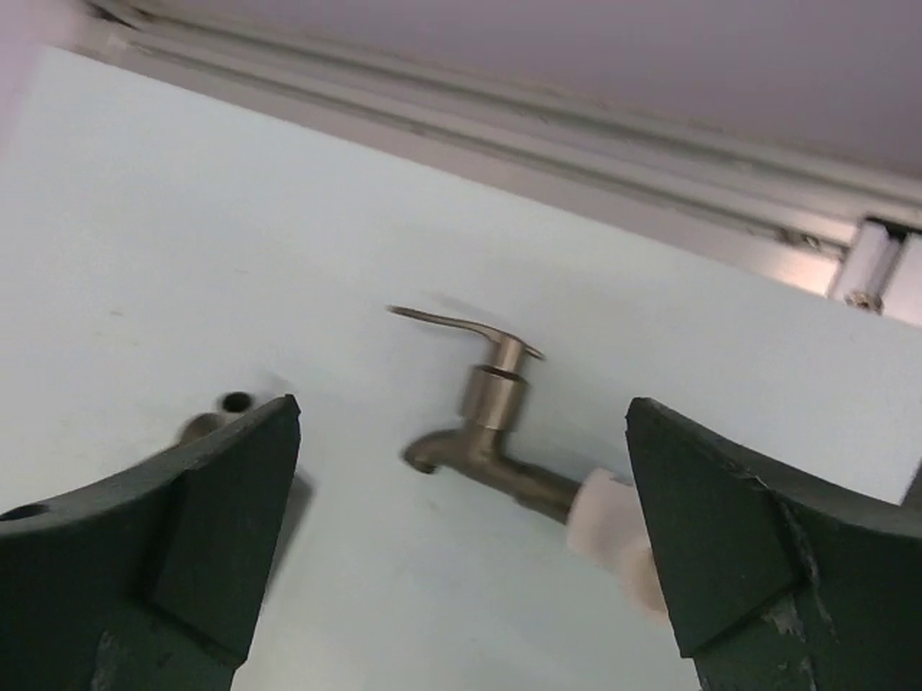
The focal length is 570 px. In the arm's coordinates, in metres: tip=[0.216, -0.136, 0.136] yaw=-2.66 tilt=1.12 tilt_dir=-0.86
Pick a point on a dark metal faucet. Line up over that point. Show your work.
Dark metal faucet: pixel (468, 449)
Spot straight below the gripper: (579, 428)
Offset right in the picture ≈ -0.044 m
Offset up in the picture ≈ -0.010 m
Picture right, in the arm's axes = (cos(yaw), sin(yaw)) = (cos(-2.66), sin(-2.66)) = (-0.886, -0.463)
Picture up, in the arm's axes = (-sin(yaw), cos(yaw)) = (0.463, -0.886)
Move = offset right × picture right + offset up × picture up = -0.044 × (-0.886, -0.463) + (-0.010) × (0.463, -0.886) = (0.034, 0.029) m
New position = tip + move = (0.216, -0.136) + (0.034, 0.029) = (0.250, -0.107) m
Distance to move = √(0.034² + 0.029²) = 0.045 m
Lined up already (within 0.02 m)? 0.045 ≥ 0.02, so no
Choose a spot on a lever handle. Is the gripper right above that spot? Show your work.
Lever handle: pixel (510, 346)
Spot straight below the gripper: (579, 428)
Offset right in the picture ≈ -0.024 m
Offset up in the picture ≈ 0.036 m
Picture right, in the arm's axes = (cos(yaw), sin(yaw)) = (cos(-2.66), sin(-2.66)) = (-0.886, -0.463)
Picture up, in the arm's axes = (-sin(yaw), cos(yaw)) = (0.463, -0.886)
Move = offset right × picture right + offset up × picture up = -0.024 × (-0.886, -0.463) + 0.036 × (0.463, -0.886) = (0.038, -0.021) m
New position = tip + move = (0.216, -0.136) + (0.038, -0.021) = (0.254, -0.157) m
Distance to move = √(0.038² + (-0.021)²) = 0.043 m
Lined up (within 0.02 m)? 0.043 ≥ 0.02, so no
